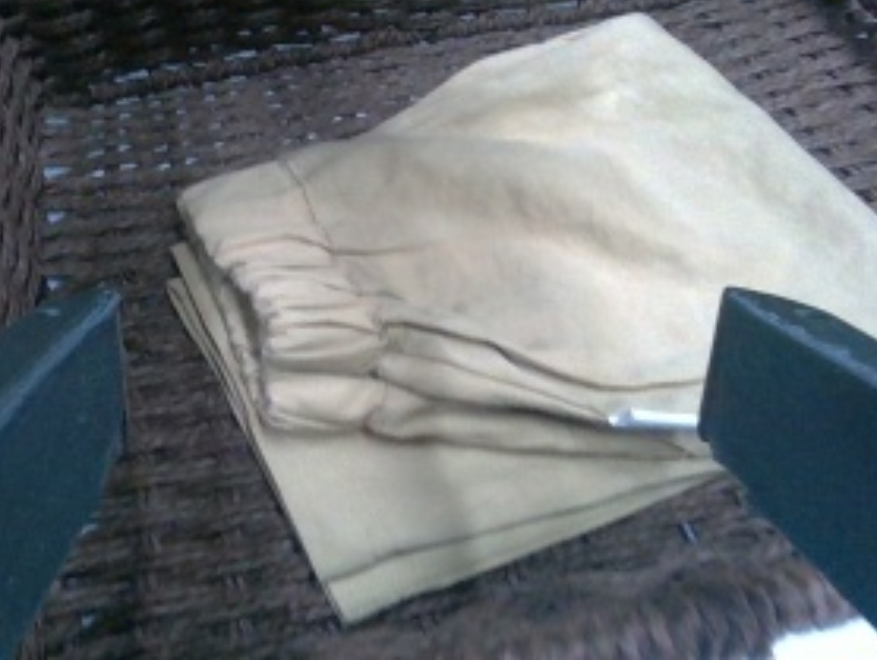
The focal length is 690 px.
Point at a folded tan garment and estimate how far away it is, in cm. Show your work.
Pixel: (566, 314)
Edge pixels: (231, 404), (849, 191)
Apparent size = sqrt((849 - 231)^2 + (404 - 191)^2) = 654 px
Physical size: about 22.0 cm
Distance = focal length * physical size / apparent size = 690 * 22.0 / 654 = 23.2 cm
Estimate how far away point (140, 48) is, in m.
0.296
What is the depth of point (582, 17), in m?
0.320
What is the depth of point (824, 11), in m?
0.313
